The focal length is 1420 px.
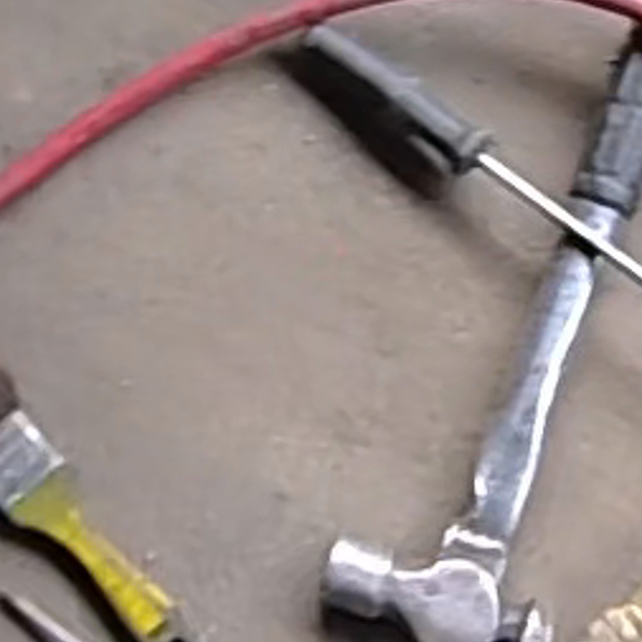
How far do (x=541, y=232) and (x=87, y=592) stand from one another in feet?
0.85

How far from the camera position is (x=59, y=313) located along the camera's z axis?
0.66 meters

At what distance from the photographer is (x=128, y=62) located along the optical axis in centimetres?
67.4

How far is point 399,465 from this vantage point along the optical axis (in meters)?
0.64

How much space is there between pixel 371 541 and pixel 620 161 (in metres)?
0.20

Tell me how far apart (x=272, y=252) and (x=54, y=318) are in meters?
0.10

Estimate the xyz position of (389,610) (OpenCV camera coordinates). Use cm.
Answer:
(2.9, 12.3, 60.7)

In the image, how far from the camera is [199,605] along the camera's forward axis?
0.64m

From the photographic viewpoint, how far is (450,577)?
60.7cm

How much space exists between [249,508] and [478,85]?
22.2 centimetres

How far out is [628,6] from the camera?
61.0 centimetres

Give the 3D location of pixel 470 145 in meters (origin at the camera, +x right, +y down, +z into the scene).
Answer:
(0.066, -0.078, 0.623)

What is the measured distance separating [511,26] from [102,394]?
0.832ft

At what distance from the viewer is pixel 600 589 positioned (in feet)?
2.04

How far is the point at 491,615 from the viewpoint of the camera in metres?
0.60

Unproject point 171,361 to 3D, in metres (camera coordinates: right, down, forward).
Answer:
(-0.068, 0.018, 0.655)

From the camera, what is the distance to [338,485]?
64.4cm

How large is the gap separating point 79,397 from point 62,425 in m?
0.01
